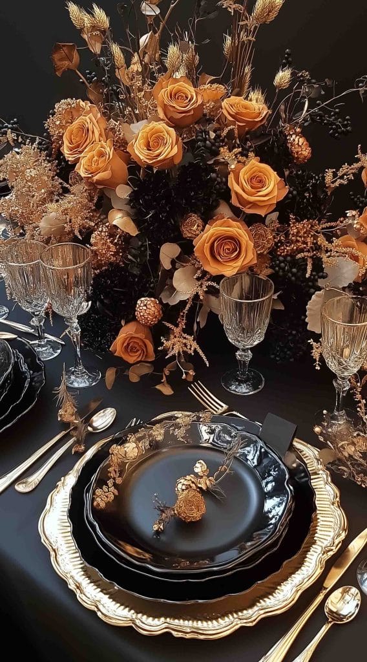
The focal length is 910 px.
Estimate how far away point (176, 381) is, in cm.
117.9
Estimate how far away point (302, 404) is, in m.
1.132
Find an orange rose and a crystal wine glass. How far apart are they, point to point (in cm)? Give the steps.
Orange rose: pixel (225, 247), depth ~ 108.9 cm
Crystal wine glass: pixel (70, 300), depth ~ 115.6 cm
Offset across the image ~ 20.4 cm
Depth offset = 115.6 - 108.9 = 6.7 cm
Distance = sqrt(offset across the image**2 + depth offset**2) = sqrt(20.4**2 + 6.7**2) = 21.5 cm
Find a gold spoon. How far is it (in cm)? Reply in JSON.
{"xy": [92, 427], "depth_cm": 109.7}
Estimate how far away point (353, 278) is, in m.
1.128
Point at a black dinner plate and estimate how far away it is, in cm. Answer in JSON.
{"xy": [191, 587], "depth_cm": 87.7}
